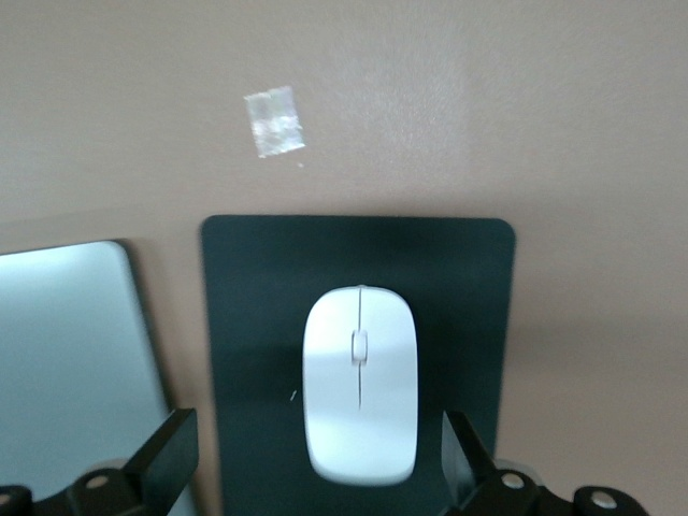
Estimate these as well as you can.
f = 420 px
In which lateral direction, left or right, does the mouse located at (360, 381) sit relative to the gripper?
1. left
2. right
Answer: 2
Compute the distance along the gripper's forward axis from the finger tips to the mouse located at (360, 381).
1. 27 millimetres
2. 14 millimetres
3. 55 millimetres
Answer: 3
